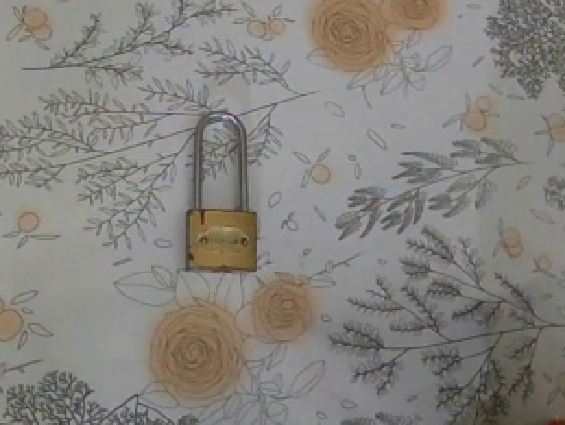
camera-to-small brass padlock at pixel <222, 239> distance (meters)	0.307
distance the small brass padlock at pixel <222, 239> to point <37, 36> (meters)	0.125
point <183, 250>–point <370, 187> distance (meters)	0.094
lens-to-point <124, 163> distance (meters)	0.314
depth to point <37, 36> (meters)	0.315
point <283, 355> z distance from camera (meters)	0.316
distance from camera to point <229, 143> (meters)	0.329
